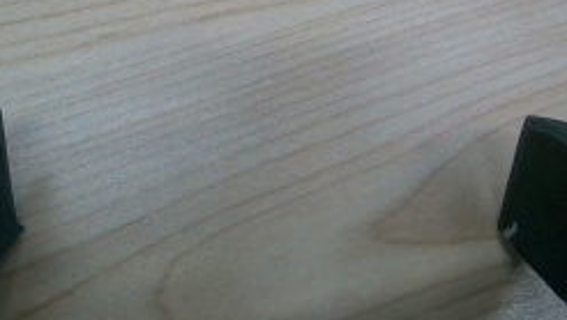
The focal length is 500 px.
Input: does the spot at pixel <12, 302> exceed 0.04 m in distance from the camera
Yes or no?
Output: yes
Input: how far away is the spot at pixel <485, 81> from the camera in this shot
Output: 0.116 m
Input: The spot at pixel <478, 314> — depth?
Output: 0.099 m
Input: Report the depth value at the spot at pixel <492, 127>.
Output: 0.113 m
